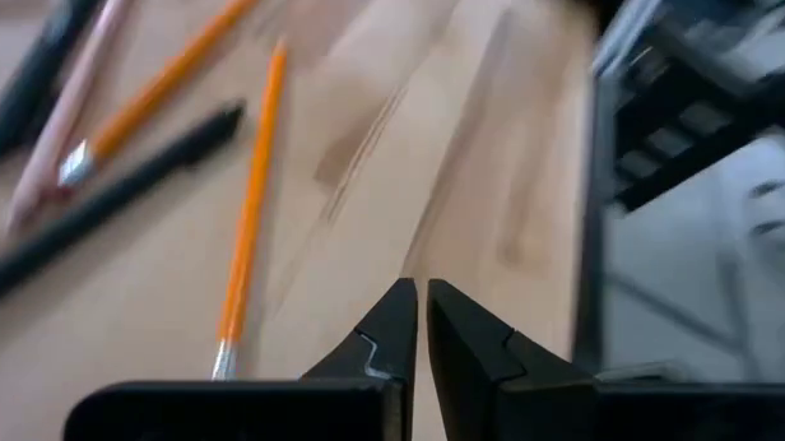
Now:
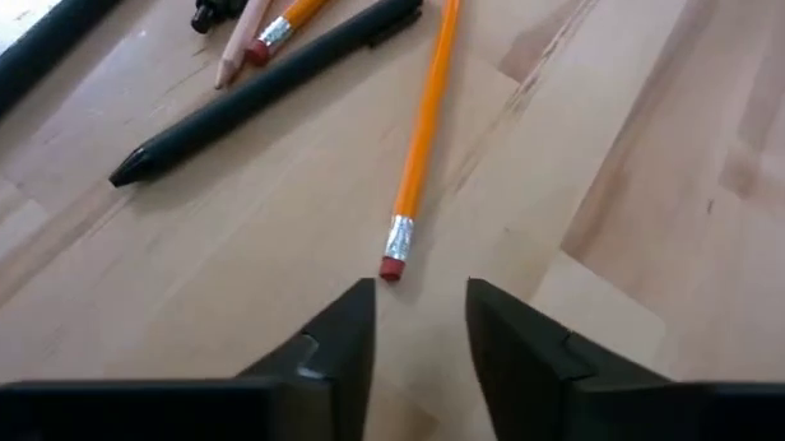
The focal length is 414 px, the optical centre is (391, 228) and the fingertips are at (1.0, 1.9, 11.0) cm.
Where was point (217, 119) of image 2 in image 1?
[5, 275]
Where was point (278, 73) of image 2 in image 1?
[80, 213]
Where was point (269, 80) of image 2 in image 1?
[69, 223]
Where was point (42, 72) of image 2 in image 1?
out of view
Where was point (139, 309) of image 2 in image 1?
out of view
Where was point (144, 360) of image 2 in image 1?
out of view
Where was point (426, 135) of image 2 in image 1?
[246, 256]
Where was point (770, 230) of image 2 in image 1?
[533, 291]
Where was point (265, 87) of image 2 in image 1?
[63, 231]
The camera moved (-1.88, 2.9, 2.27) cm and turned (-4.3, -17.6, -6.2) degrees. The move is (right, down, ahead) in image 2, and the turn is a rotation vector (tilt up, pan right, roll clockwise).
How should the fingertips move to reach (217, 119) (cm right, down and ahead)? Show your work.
Same point in image 1: (5, 275)
Lens distortion: small
With the camera's turn undone = (5, 275) rotated by (4.3, 17.6, 6.2) degrees = (194, 210)
Disparity in y = 210 − 119 = 91 px
Pixels from centre = 210 − 228 = -18 px
Depth = (focal length × move down − pixels from centre × move ahead) / disparity = (414 × 2.9 − (-18) × 2.27) / 91 = (1200.6 − (-40.86)) / 91 = 1241.46 / 91 = 13.6 cm
Right of the camera = (x − centre x) × depth / focal length = (217 − 391) × 13.6 / 414 = -5.7 cm
Down from the camera = (y − centre y) × depth / focal length = (119 − 228) × 13.6 / 414 = -3.6 cm
From the fingertips = (right, down, depth) − fingertips = (-5.7, -3.6, 13.6) − (1.0, 1.9, 11.0) = (-6.7, -5.5, 2.6) cm
If I closed now, would that point be between the fingertips? no
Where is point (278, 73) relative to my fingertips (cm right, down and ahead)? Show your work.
Same point in image 1: (80, 213)
Lens distortion: small
With the camera's turn undone = (80, 213) rotated by (4.3, 17.6, 6.2) degrees = (249, 164)
Disparity in y = 164 − 73 = 91 px
Pixels from centre = 164 − 228 = -64 px
Depth = (focal length × move down − pixels from centre × move ahead) / disparity = (414 × 2.9 − (-64) × 2.27) / 91 = (1200.6 − (-145.28)) / 91 = 1345.88 / 91 = 14.8 cm
Right of the camera = (x − centre x) × depth / focal length = (278 − 391) × 14.8 / 414 = -4.0 cm
Down from the camera = (y − centre y) × depth / focal length = (73 − 228) × 14.8 / 414 = -5.5 cm
From the fingertips = (right, down, depth) − fingertips = (-4.0, -5.5, 14.8) − (1.0, 1.9, 11.0) = (-5.0, -7.4, 3.8) cm
If I closed now, would that point be between the fingertips? no
